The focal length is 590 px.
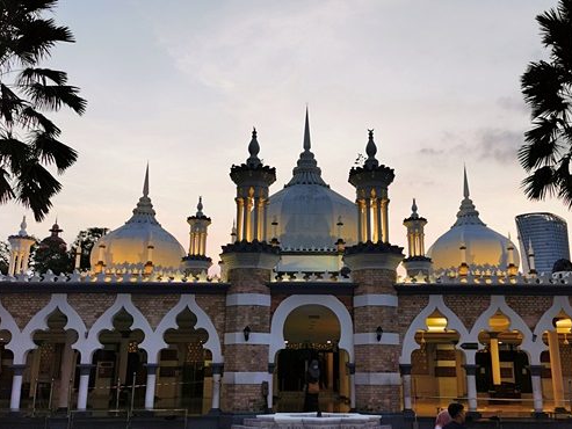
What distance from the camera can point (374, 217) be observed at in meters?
19.1

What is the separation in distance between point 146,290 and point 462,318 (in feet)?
32.8

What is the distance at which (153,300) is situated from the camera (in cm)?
1846

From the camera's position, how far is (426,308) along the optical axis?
60.1 feet

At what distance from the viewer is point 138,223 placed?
104 ft

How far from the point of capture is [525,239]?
74.4 meters

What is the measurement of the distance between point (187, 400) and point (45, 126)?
15.5m

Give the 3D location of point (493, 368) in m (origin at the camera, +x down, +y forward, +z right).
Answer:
(6.68, 25.16, 9.02)

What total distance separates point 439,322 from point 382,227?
6661mm

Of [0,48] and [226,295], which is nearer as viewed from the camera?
[0,48]

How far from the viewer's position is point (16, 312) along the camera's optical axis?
18.4 m

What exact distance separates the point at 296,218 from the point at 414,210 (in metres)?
6.69

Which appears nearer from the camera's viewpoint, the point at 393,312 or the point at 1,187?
the point at 1,187

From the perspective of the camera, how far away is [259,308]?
59.1 ft

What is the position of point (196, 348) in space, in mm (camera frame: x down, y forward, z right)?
(6489, 28491, -4320)

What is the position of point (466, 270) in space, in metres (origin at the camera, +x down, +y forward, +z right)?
(2.48, 25.61, 7.99)

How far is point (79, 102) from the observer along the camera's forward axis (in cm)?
1406

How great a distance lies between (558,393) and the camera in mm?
20246

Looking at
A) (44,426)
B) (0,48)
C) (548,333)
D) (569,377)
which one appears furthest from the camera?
(569,377)

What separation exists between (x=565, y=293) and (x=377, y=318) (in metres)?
6.20

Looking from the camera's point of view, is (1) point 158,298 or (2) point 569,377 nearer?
(1) point 158,298

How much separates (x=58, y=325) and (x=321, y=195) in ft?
44.7

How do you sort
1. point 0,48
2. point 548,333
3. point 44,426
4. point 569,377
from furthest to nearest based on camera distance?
point 569,377
point 548,333
point 44,426
point 0,48
